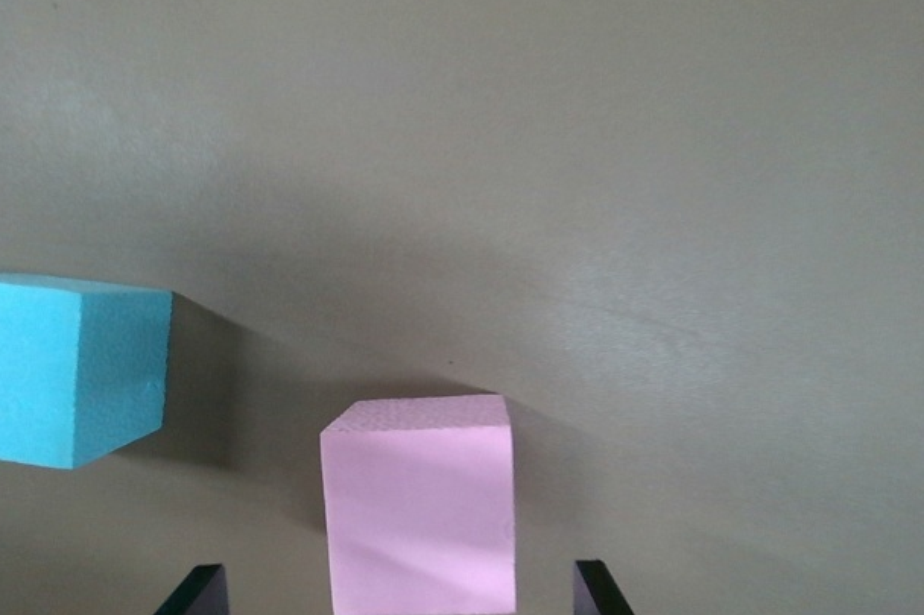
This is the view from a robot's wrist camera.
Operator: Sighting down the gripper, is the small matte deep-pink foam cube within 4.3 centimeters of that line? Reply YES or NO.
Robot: YES
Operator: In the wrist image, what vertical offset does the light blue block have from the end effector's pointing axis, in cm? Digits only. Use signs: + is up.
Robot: +5.6
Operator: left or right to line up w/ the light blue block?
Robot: left
